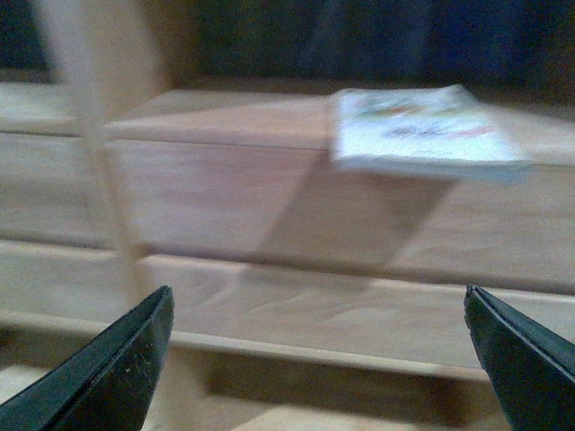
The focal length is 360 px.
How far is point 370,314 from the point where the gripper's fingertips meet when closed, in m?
0.380

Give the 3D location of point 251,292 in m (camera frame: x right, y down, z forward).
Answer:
(-0.047, 0.094, 0.464)

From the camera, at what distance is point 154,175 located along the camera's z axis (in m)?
0.388

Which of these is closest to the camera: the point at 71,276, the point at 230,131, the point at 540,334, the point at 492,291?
the point at 540,334

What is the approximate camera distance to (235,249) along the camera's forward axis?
429 mm

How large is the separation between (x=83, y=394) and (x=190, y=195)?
1.130ft

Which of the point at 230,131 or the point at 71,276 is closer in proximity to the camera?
the point at 230,131

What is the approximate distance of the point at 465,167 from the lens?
266mm

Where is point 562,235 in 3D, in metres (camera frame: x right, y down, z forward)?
(0.279, 0.016, 0.359)

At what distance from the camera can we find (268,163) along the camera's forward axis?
362mm

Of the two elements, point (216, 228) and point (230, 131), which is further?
point (216, 228)

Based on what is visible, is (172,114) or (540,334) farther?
(172,114)

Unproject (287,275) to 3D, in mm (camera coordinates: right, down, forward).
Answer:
(-1, 68, 439)

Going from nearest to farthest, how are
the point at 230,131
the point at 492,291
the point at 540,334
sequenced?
the point at 540,334 → the point at 230,131 → the point at 492,291

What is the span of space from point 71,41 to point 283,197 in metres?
0.246

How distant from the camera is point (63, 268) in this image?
1.622 feet

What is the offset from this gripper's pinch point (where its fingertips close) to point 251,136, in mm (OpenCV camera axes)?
(-44, -104, 251)

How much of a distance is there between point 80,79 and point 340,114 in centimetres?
25.7

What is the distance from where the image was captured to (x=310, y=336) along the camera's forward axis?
0.490 m

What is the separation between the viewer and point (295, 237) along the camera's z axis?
1.330ft

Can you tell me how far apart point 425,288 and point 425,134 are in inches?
7.71

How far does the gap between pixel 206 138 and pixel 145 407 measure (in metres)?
0.305

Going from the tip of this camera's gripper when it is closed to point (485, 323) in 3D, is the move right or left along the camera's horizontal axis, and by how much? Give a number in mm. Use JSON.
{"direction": "right", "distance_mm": 43}

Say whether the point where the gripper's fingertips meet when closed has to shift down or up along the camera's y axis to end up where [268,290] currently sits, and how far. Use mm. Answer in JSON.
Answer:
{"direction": "down", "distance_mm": 68}

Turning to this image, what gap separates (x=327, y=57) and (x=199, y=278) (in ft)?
1.576

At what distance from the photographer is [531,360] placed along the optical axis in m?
0.076

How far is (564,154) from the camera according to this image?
1.049ft
